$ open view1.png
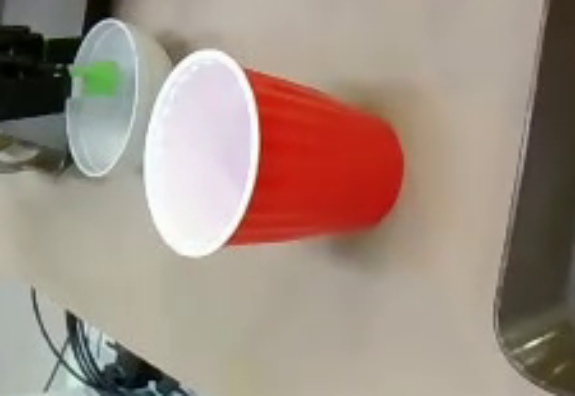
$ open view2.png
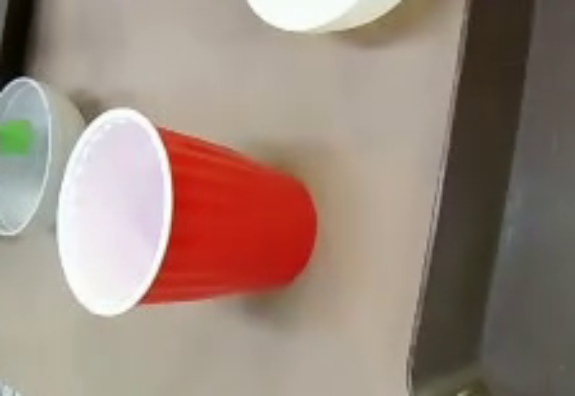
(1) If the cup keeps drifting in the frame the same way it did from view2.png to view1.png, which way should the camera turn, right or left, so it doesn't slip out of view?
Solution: right
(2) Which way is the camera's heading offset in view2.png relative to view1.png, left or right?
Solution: right
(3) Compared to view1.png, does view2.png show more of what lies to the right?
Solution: yes
